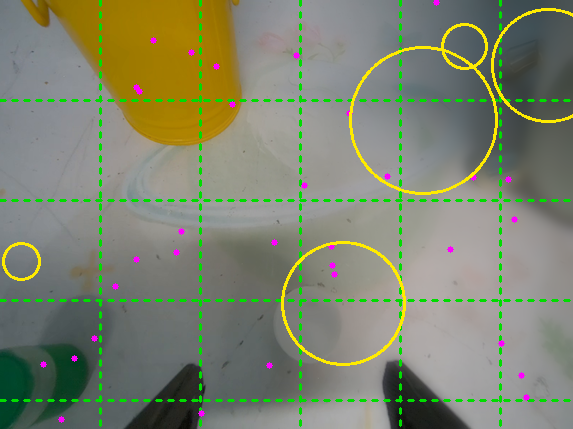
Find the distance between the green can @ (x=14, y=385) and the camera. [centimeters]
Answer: That's 9.8 cm.
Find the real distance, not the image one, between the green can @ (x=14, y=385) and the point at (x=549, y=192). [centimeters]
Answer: About 29.6 cm apart.
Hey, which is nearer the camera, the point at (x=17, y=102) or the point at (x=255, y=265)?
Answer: The point at (x=255, y=265), it seems.
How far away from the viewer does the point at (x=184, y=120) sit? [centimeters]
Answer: The point at (x=184, y=120) sits about 16.3 cm away.
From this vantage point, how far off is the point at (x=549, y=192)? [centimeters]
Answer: It's 15.0 cm away.
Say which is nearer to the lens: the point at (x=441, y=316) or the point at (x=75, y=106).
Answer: The point at (x=441, y=316) is closer to the camera.
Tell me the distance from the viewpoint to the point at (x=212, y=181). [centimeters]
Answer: The camera is 17.6 cm from the point at (x=212, y=181).
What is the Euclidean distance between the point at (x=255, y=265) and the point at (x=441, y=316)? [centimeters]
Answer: I get 12.6 cm.
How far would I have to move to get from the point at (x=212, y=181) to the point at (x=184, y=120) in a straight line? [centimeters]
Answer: About 4.0 cm.
